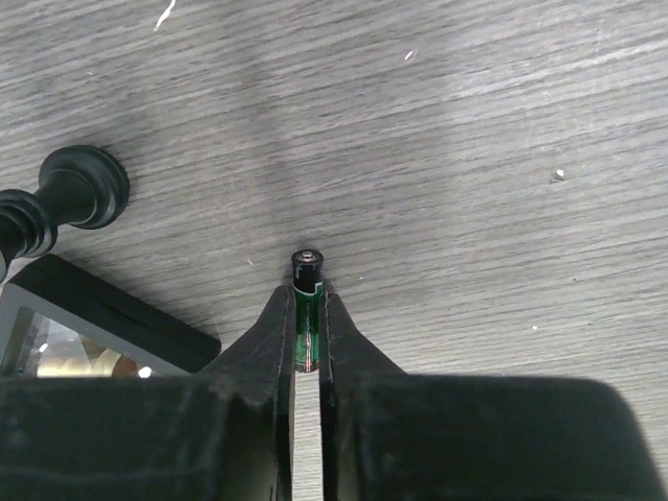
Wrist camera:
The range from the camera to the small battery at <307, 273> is 13.7 cm.
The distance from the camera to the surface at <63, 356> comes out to 15.7 cm.
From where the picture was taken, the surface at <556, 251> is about 14.0 cm away.
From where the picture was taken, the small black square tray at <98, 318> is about 14.0 cm away.
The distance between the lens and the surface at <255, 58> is 12.1 cm.
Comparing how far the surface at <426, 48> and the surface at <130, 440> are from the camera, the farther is the surface at <426, 48>.
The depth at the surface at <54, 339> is 15.5 cm.
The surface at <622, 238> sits 13.8 cm from the camera.
